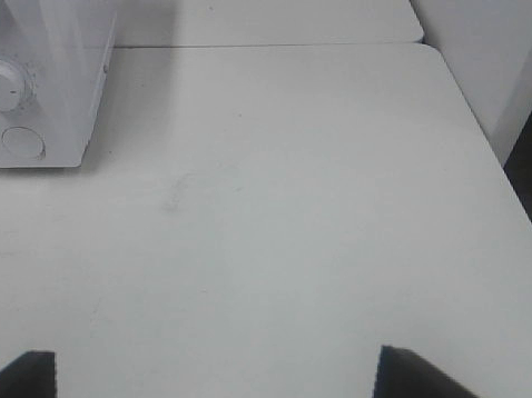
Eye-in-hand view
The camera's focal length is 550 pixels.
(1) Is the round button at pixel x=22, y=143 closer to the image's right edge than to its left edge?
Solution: No
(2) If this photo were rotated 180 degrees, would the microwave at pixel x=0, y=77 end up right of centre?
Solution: Yes
